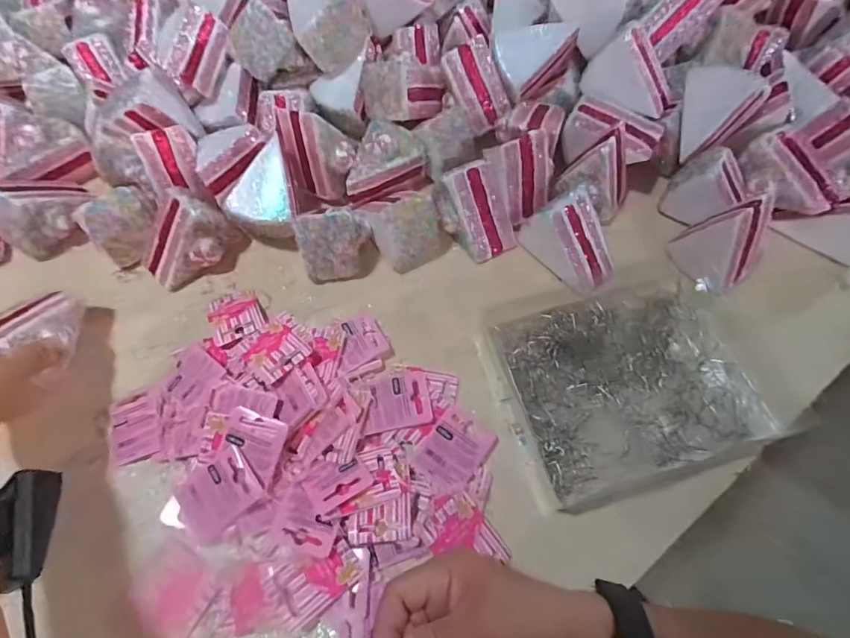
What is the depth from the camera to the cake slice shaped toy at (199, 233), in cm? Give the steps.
Edges: (220, 210), (154, 279)
Real size parallel to the image plane ≈ 9.1 cm
Size in the image = √((220 − 154)² + (279 − 210)²) = 95 px
Focal length ≈ 480 px
Distance = focal length × real size ÷ size in the image = 480 × 9.1 ÷ 95 = 46.0 cm
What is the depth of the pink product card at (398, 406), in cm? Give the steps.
Edges: (366, 416), (434, 416)
Real size parallel to the image plane ≈ 5.7 cm
Size in the image = 434 − 366 = 68 px
Distance = focal length × real size ÷ size in the image = 480 × 5.7 ÷ 68 = 40.2 cm
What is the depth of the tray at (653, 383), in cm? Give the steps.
Edges: (509, 428), (746, 349)
Real size parallel to the image plane ≈ 22.2 cm
Size in the image = √((746 − 509)² + (428 − 349)²) = 250 px
Distance = focal length × real size ÷ size in the image = 480 × 22.2 ÷ 250 = 42.6 cm
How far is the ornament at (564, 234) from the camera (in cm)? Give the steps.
Edges: (548, 203), (592, 290)
Real size parallel to the image plane ≈ 9.3 cm
Size in the image = √((592 − 548)² + (290 − 203)²) = 97 px
Distance = focal length × real size ÷ size in the image = 480 × 9.3 ÷ 97 = 46.0 cm
